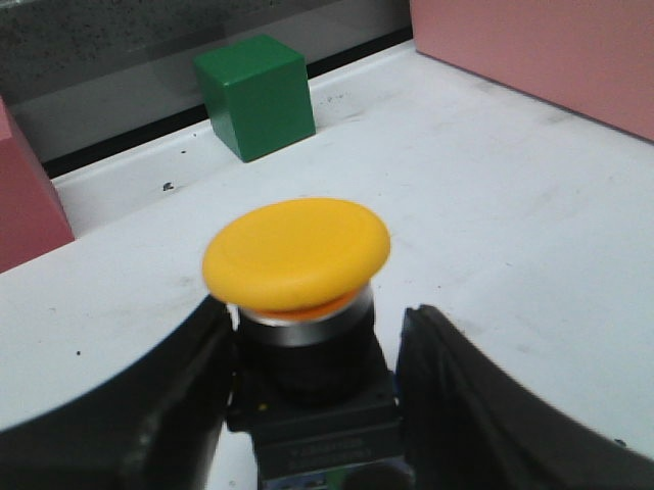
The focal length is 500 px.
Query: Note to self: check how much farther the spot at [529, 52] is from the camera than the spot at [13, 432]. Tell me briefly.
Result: Close to 8.5 inches.
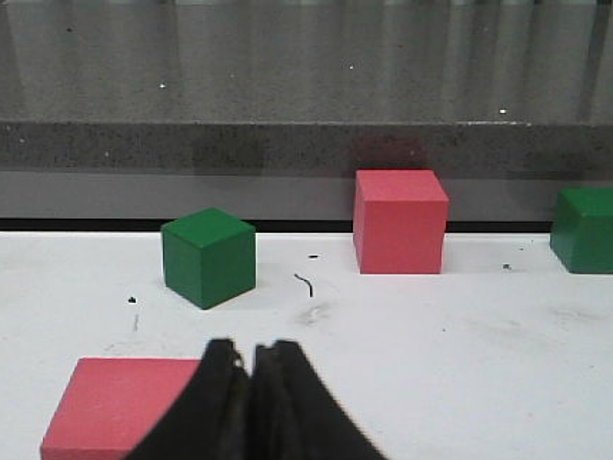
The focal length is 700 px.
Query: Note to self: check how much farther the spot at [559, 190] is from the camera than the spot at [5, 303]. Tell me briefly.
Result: Close to 4.1 inches.
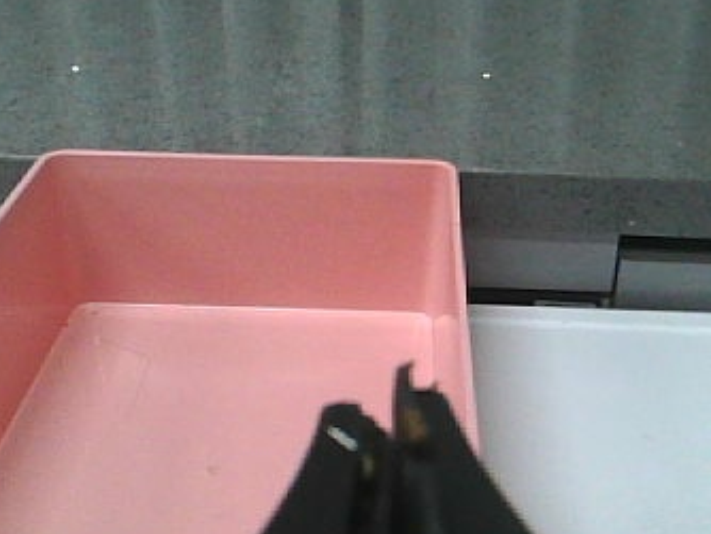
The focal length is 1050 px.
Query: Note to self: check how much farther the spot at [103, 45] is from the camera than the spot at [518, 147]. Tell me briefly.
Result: Close to 6.3 inches.
